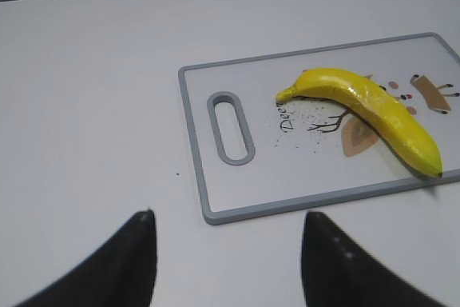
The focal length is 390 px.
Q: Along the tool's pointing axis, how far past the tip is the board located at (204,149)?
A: 0.294 m.
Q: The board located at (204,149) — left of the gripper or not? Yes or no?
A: Yes.
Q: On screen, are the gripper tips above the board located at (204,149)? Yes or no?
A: No.
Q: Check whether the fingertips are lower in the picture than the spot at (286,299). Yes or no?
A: No.
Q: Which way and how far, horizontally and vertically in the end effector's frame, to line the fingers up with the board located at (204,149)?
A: 0.022 m left and 0.090 m down.
